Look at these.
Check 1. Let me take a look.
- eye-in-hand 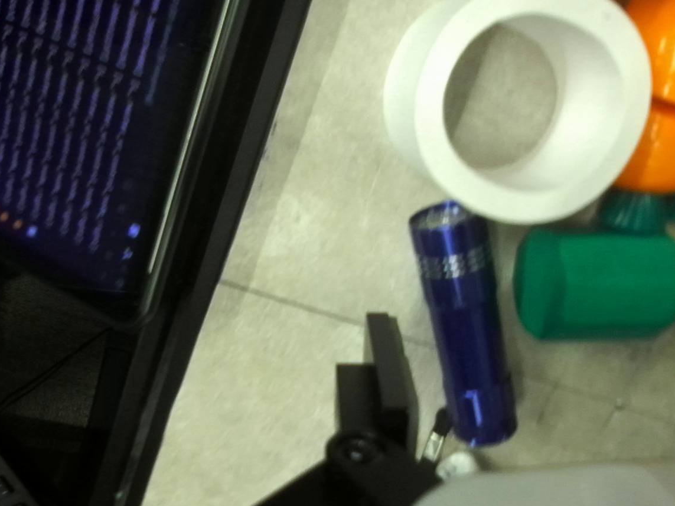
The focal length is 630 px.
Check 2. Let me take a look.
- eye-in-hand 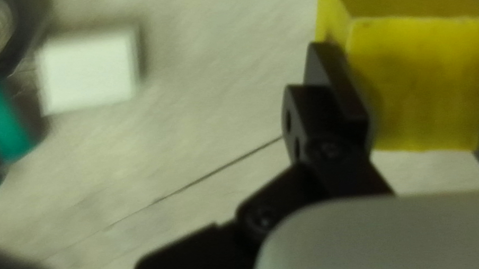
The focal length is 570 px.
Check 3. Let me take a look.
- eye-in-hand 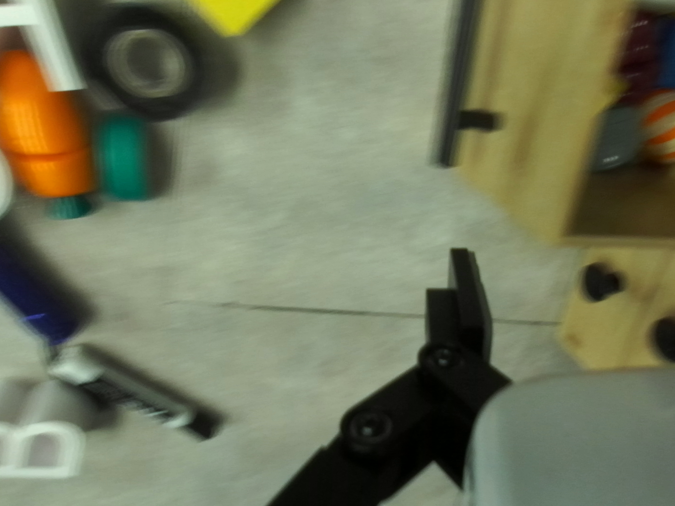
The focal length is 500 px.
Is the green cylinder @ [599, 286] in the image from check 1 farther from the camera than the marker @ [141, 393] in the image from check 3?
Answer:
No
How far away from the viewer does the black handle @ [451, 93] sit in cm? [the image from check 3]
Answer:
Approximately 25.2 cm
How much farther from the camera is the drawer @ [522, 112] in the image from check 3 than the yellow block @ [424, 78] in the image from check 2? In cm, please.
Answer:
9.8 cm
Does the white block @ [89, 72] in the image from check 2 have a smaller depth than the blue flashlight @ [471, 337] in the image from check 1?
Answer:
No
